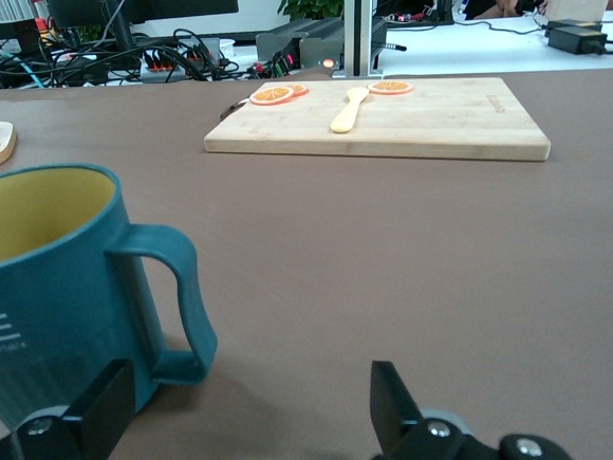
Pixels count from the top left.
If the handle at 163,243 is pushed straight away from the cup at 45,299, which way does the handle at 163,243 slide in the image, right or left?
right

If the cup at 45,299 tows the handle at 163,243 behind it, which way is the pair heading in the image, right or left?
left

